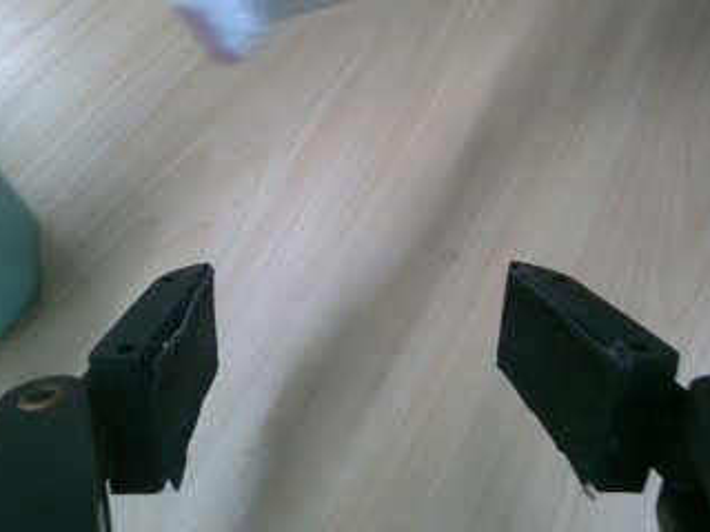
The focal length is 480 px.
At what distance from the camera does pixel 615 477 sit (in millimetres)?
76

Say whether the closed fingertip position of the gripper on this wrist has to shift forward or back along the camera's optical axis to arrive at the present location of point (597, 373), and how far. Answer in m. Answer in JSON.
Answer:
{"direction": "back", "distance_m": 0.039}

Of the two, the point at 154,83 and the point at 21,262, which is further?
the point at 154,83

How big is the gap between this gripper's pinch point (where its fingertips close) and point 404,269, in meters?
0.073

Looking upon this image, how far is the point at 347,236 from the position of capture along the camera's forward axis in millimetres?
186

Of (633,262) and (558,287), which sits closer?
(558,287)

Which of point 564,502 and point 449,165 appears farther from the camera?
point 449,165

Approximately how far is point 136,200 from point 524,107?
0.566 ft

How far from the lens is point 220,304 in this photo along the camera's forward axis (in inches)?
6.70

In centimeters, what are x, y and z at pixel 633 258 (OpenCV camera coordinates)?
(10.7, -0.3, 19.5)

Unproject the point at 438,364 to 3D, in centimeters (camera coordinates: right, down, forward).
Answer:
(2.8, 3.4, 17.0)

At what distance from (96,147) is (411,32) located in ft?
0.511

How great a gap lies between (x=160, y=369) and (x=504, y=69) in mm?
216

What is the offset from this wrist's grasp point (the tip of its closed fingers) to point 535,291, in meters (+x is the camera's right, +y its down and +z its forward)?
(0.033, -0.002, -0.022)

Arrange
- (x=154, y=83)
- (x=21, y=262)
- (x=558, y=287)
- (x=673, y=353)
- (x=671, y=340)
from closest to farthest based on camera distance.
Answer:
1. (x=673, y=353)
2. (x=558, y=287)
3. (x=21, y=262)
4. (x=671, y=340)
5. (x=154, y=83)

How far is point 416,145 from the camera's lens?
207 mm

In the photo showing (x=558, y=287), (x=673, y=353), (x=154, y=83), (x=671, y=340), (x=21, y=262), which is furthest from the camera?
(x=154, y=83)

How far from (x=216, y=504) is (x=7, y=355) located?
89 millimetres

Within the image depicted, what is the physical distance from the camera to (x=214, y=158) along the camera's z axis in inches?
7.66

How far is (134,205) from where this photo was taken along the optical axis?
18.3cm

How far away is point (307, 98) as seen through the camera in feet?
0.695

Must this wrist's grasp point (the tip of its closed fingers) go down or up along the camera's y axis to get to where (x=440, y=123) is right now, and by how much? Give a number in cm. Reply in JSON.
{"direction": "up", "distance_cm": 6.9}

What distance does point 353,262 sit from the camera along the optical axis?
0.598 ft

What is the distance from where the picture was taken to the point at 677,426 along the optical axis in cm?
7.0

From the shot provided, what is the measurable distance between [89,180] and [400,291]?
13.2cm

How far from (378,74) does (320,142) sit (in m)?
0.048

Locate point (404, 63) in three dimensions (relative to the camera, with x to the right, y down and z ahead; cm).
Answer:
(2.3, -9.5, 22.6)
